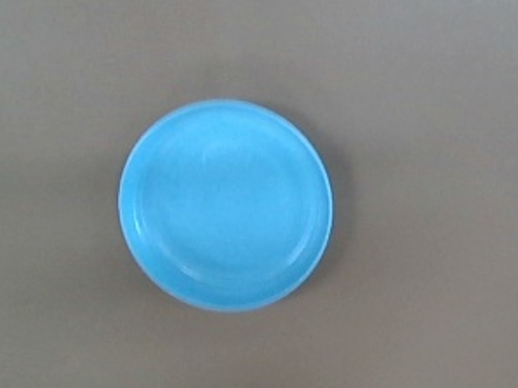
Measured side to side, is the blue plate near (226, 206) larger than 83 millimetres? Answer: yes
